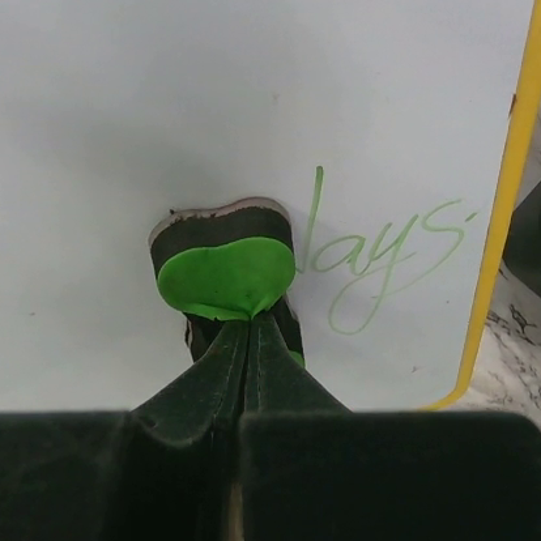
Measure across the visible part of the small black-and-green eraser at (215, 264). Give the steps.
Actual size ≈ 3.6 cm
Edges: (156, 275), (292, 250)
Size in pixels = √((292 - 156)² + (275 - 250)²) = 138 px
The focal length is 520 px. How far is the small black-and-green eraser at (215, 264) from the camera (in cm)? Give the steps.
Distance = focal length × actual size / size in pixels = 520 × 3.6 / 138 = 13.6 cm
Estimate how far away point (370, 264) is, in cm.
16.4
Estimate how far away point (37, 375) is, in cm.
17.8
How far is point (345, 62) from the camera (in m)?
0.116
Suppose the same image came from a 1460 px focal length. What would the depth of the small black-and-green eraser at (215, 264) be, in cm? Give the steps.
Distance = focal length × actual size / size in pixels = 1460 × 3.6 / 138 = 38.1 cm
